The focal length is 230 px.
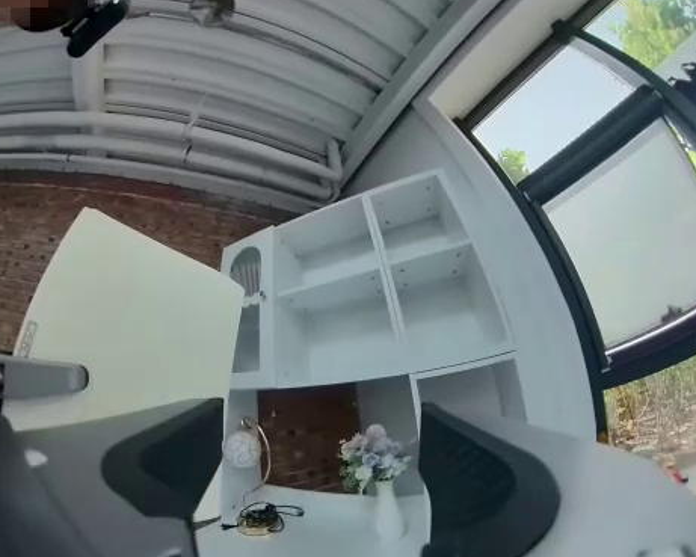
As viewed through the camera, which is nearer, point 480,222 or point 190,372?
point 190,372

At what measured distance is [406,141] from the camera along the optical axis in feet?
4.100

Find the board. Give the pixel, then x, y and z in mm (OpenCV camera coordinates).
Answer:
[126, 326], at (-227, 48, 167)

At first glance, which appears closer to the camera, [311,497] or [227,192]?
[311,497]

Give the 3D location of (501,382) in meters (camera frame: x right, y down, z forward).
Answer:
(0.469, 0.301, 0.589)

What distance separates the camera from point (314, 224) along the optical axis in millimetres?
926

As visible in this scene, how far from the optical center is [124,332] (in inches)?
6.45

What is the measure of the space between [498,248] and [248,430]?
1.117 meters

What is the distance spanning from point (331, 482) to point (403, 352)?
1005 millimetres

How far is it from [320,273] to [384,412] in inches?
32.37

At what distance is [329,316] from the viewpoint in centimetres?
94.2

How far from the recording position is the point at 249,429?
2.178ft

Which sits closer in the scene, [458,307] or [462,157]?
[458,307]

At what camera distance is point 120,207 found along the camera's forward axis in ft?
3.053

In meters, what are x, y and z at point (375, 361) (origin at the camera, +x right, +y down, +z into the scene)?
(0.105, 0.306, 0.815)

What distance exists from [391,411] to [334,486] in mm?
537

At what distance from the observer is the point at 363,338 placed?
86.1 cm

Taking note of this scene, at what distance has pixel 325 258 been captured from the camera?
107.0 centimetres
